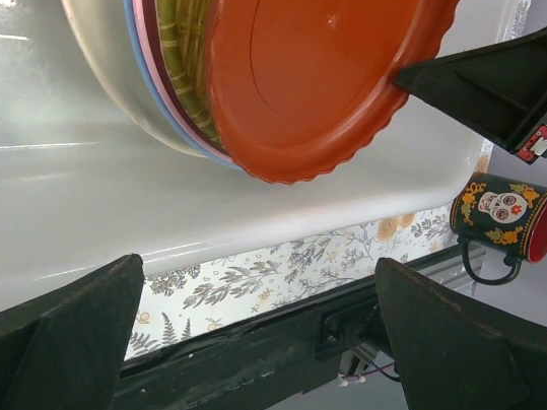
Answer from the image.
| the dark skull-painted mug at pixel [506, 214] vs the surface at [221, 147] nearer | The surface at [221, 147]. |
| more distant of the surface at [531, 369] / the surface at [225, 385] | The surface at [225, 385]. |
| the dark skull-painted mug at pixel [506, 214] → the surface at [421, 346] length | 50.2 cm. |
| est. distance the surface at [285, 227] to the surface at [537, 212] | 43.4 cm. |
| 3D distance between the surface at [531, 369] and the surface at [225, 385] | 39.6 cm. |
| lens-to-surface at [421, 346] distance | 10.6 cm. |
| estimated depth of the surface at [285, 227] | 22.0 cm. |
